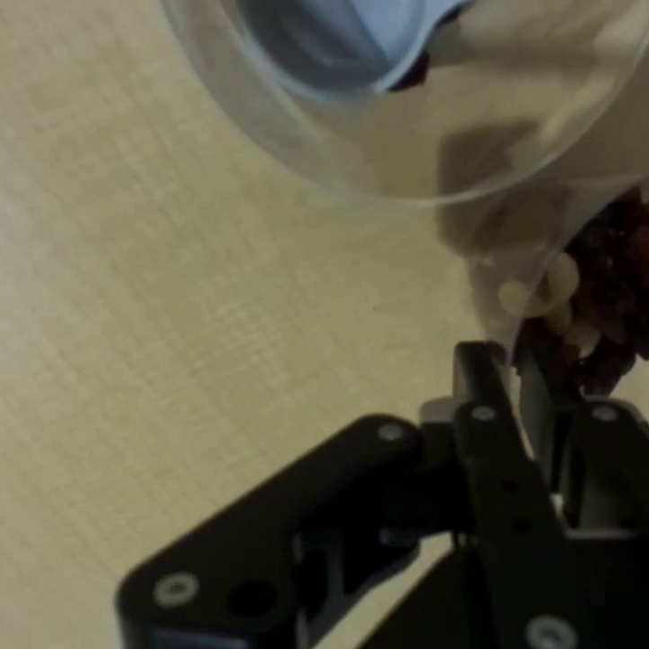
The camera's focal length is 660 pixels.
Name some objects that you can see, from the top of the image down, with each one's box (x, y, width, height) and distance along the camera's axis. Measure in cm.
dark raisin: [389, 51, 41, 42], 15.4 cm
pale cashew nut: [498, 253, 82, 65], 17.1 cm
dark raisin: [576, 337, 59, 60], 18.8 cm

